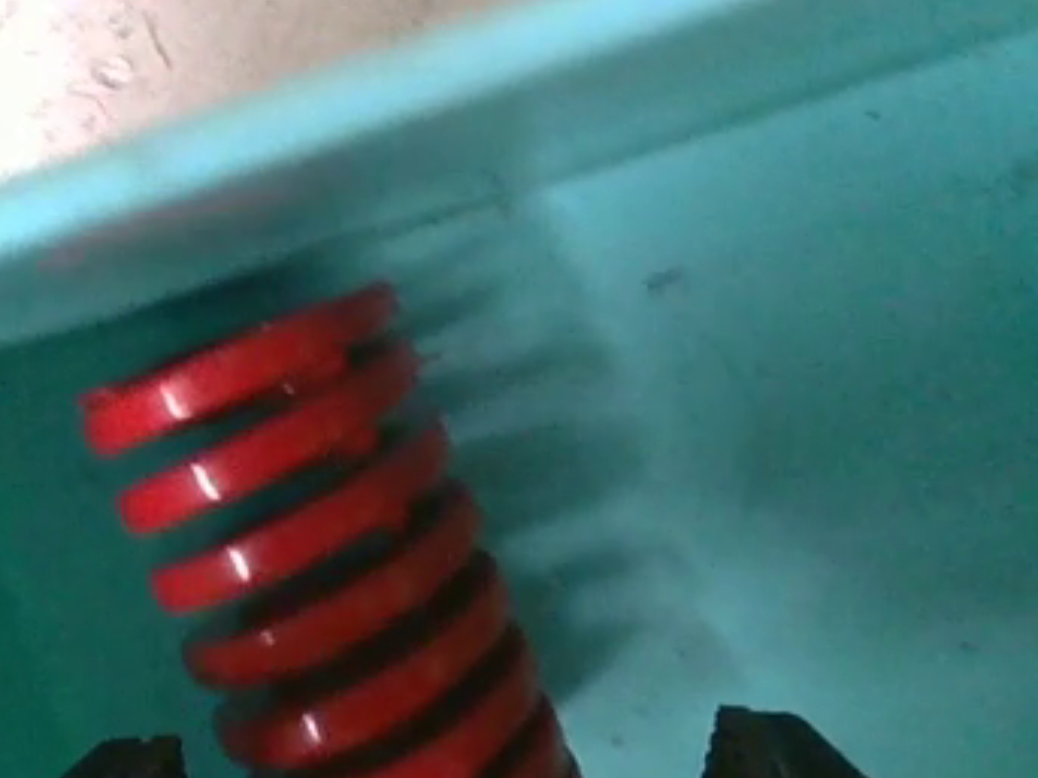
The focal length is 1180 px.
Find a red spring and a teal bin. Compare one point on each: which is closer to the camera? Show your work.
Red spring: pixel (385, 715), depth ≈ 9.1 cm
Teal bin: pixel (891, 267), depth ≈ 11.2 cm
Compare the depths: 9.1 < 11.2
Closer to the camera: red spring
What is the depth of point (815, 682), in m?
0.12
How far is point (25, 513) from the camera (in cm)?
12.1
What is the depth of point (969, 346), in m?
0.11
